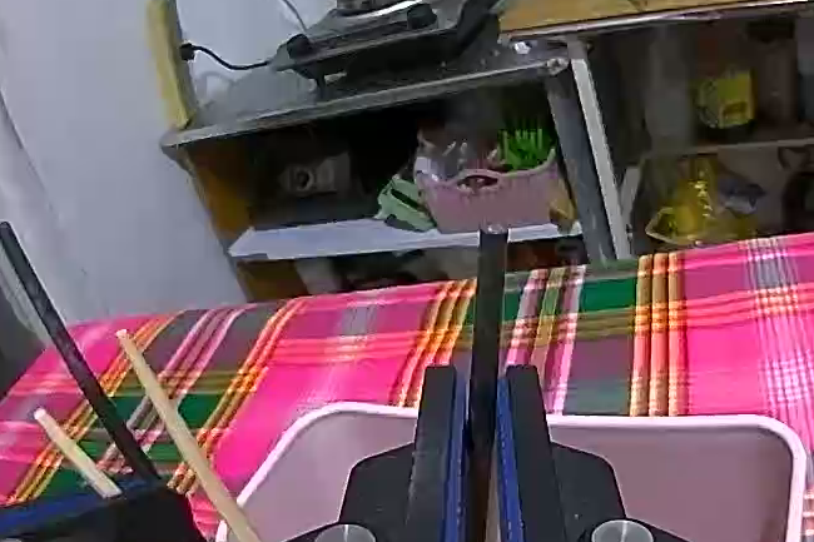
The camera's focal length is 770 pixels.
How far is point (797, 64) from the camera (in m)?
1.25
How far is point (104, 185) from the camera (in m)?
1.18
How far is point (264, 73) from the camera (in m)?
1.43
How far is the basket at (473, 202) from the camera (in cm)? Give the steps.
True size ≈ 22.3 cm
Opposite edges: (429, 211), (566, 187)
Size in pixels = √((566 − 429)² + (211 − 187)²) = 139 px
Distance = focal length × true size / size in pixels = 770 × 22.3 / 139 = 123.5 cm
